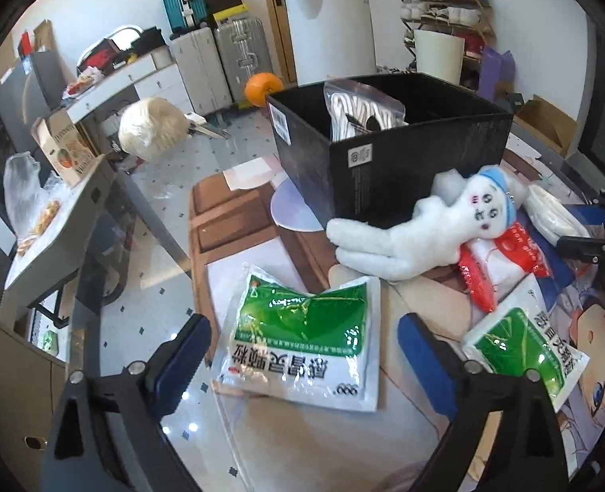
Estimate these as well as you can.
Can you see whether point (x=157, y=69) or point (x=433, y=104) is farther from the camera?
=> Point (x=157, y=69).
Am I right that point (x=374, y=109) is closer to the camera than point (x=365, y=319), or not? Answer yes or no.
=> No.
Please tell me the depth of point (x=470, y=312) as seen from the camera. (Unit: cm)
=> Approx. 11.2 centimetres.
